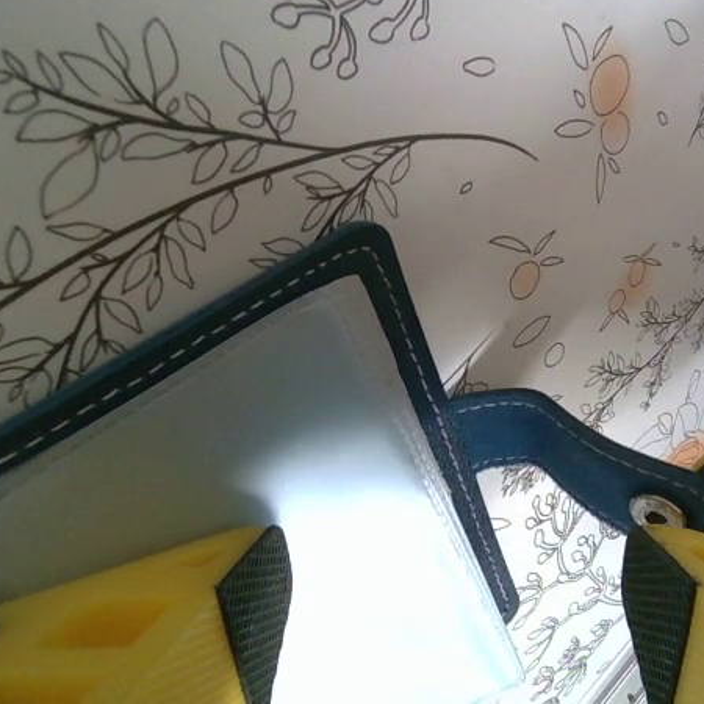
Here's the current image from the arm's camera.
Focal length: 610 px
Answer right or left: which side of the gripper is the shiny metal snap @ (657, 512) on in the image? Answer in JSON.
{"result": "right"}
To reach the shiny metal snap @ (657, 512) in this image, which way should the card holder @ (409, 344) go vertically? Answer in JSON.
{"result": "down"}
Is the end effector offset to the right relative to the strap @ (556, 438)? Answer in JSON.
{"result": false}
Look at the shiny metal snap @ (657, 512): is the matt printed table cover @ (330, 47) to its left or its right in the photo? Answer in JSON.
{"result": "left"}
